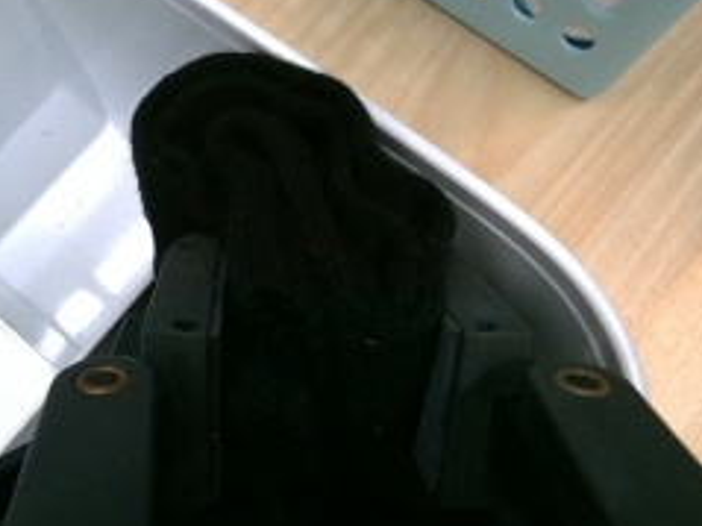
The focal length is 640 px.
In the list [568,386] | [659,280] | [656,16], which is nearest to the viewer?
[568,386]

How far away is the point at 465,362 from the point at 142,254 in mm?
113

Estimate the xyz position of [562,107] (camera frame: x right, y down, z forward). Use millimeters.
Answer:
(59, -44, 191)

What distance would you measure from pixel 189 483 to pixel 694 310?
148 mm

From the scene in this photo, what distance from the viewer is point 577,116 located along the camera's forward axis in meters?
0.19

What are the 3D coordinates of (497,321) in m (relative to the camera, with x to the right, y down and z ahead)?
(0.018, 0.007, 0.082)

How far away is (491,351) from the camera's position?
0.262 ft

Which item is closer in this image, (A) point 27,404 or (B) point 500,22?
(A) point 27,404

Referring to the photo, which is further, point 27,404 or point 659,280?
point 659,280

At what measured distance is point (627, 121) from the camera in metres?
0.19

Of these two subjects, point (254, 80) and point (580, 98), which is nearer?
point (254, 80)

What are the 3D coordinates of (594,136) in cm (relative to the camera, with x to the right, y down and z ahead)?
(6.7, -3.5, 18.9)

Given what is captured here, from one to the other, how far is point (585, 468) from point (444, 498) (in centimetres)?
2.8

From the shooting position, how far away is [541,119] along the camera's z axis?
189mm

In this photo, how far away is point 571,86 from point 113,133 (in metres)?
0.13

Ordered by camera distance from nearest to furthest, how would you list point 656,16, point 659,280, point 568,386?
point 568,386 < point 656,16 < point 659,280

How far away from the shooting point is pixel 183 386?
0.07 m

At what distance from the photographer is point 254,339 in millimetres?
82

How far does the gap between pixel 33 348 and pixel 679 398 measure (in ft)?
0.54

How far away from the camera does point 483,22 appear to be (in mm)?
187

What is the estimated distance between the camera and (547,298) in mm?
97

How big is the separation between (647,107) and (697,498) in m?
0.16

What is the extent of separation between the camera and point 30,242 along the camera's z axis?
165 millimetres
